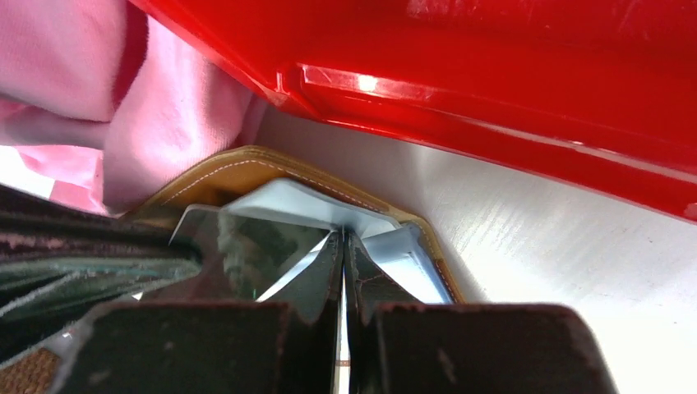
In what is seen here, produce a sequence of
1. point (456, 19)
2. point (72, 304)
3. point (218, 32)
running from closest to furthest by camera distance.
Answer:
point (218, 32) → point (456, 19) → point (72, 304)

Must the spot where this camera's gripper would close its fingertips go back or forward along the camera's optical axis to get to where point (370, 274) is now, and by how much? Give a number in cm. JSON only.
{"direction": "back", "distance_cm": 5.4}

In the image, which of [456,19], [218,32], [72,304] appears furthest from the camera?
[72,304]

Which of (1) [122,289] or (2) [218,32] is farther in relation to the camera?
(1) [122,289]

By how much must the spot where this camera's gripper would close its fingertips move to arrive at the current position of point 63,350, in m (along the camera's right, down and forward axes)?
(-0.451, 0.226, 0.414)

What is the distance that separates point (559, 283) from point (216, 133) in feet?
0.438

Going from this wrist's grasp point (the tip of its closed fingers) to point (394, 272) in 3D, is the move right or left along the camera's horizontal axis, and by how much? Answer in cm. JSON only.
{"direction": "right", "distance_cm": 2.1}

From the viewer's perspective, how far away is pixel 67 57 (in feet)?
0.326

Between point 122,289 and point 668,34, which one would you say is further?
point 122,289

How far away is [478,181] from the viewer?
12.6 cm

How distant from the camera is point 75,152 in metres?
0.189

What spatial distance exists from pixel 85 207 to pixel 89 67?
157 millimetres

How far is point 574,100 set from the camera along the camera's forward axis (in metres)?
0.070

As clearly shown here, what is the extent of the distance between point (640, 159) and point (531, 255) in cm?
7.5

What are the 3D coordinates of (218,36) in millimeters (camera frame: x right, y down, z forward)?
(-25, -31, 68)

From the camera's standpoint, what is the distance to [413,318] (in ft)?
0.109

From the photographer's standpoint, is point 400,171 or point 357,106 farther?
point 400,171

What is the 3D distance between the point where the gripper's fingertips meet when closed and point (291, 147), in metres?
0.045

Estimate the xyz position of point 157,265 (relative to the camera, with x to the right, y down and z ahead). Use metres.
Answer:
(-0.064, 0.023, 0.120)

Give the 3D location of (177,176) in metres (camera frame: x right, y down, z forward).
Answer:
(-0.053, -0.007, 0.112)

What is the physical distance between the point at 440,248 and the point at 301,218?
0.060 m

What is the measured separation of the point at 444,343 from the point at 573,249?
118 mm

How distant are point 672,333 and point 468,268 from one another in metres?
0.073

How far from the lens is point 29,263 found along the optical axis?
3.81 inches

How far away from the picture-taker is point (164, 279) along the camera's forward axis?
0.419 ft

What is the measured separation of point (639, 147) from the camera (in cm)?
6.5

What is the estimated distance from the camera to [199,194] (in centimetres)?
11.9
